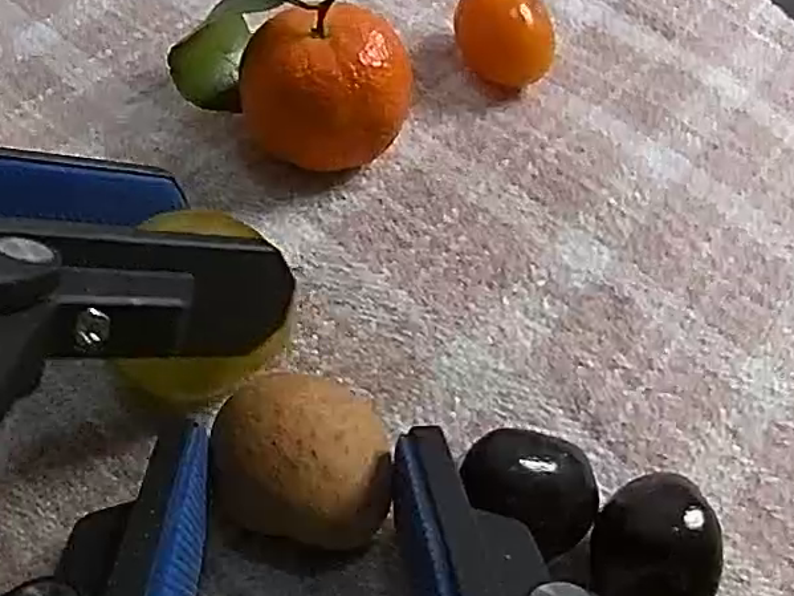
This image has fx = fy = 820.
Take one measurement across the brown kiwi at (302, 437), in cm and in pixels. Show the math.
Physical size ≈ 2.8 cm
Edges: (297, 549), (306, 373)
Size in the image = √((306 - 297)² + (549 - 373)²) = 176 px
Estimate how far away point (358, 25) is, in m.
0.17
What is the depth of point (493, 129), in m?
0.19
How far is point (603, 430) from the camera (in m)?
0.14
